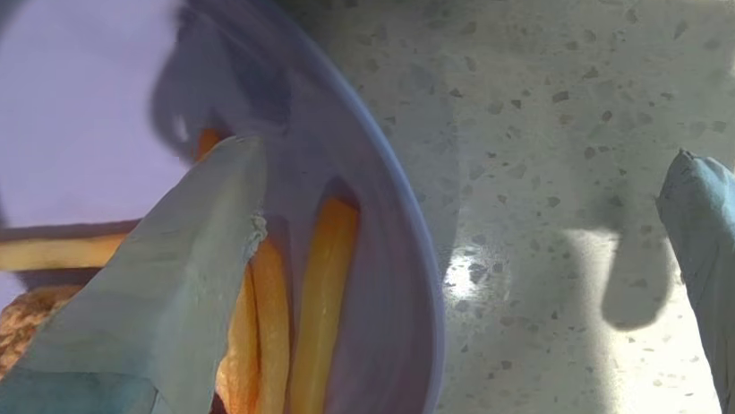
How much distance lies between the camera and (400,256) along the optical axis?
0.14 meters

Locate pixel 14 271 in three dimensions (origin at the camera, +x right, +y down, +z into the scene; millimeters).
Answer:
(-100, 18, 171)

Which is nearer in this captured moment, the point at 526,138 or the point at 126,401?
the point at 126,401

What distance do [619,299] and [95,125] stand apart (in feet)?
0.44

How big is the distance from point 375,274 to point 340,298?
12mm

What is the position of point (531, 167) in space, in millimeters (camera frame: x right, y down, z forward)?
(37, -9, 127)

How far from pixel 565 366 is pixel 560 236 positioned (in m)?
0.04

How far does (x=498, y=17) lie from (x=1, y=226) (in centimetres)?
13.8

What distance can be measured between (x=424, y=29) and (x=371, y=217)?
45mm

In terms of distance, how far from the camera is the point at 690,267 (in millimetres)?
103

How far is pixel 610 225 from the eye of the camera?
13.1 cm

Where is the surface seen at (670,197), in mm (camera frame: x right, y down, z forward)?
(63, -2, 115)

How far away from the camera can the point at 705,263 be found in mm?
98

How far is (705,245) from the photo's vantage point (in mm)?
98

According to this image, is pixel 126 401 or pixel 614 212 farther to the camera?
pixel 614 212

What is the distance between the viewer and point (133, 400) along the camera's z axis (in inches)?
2.74

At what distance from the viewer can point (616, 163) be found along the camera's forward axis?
0.12 metres

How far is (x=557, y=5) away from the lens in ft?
0.36

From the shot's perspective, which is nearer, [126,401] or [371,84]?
[126,401]

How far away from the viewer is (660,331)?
14.3cm

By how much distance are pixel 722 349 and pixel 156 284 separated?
90mm
